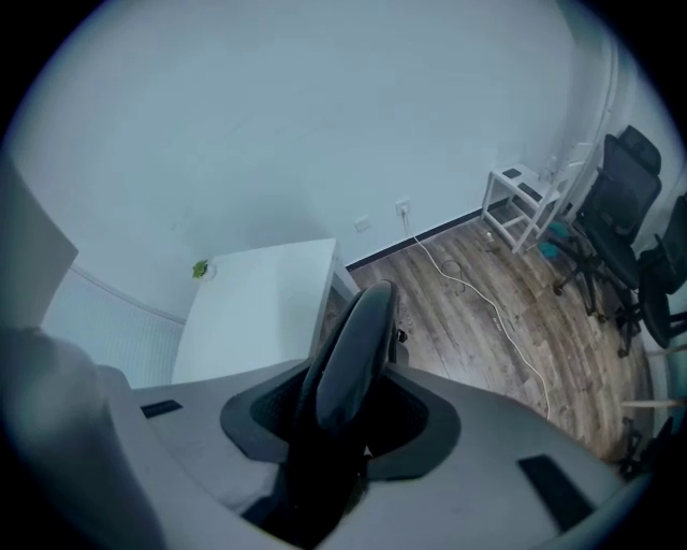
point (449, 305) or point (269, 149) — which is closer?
point (269, 149)

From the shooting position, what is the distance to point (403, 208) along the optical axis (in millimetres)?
865

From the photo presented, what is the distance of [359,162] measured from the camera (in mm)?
603

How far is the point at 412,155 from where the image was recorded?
2.009 feet

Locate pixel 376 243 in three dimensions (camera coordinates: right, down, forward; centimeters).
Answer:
(21.5, -23.1, 104.6)

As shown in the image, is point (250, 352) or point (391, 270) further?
point (391, 270)

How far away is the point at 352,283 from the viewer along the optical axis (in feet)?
1.733

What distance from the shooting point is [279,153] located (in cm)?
49.5

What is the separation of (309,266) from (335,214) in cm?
53.0

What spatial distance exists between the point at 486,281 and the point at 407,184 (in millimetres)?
794

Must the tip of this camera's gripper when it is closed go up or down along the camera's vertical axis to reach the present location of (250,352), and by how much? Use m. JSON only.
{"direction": "down", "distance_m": 0.104}

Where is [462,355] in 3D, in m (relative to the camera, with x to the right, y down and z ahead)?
(0.660, 0.428, 0.737)

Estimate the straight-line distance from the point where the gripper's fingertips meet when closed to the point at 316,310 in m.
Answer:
0.197

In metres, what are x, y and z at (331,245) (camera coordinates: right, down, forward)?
(-0.028, -0.075, 0.364)

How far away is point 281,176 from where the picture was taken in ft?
1.868

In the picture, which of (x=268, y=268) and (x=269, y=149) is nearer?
(x=268, y=268)

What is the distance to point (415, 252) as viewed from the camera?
111.0 cm

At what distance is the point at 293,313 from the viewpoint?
0.311 m

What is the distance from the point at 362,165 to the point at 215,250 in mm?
847

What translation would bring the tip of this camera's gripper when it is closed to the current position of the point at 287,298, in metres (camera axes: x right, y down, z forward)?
(-0.113, -0.011, 0.227)

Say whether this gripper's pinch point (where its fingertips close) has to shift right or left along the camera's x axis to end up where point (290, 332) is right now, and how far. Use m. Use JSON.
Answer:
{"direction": "left", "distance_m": 0.094}

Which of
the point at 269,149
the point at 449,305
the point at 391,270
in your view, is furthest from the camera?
the point at 391,270

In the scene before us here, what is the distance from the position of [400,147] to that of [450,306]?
895mm

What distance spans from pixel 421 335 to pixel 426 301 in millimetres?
215

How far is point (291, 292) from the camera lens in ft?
1.103

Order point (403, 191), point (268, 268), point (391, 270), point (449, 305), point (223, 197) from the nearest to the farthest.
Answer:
1. point (268, 268)
2. point (223, 197)
3. point (403, 191)
4. point (449, 305)
5. point (391, 270)

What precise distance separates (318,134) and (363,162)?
0.727 ft
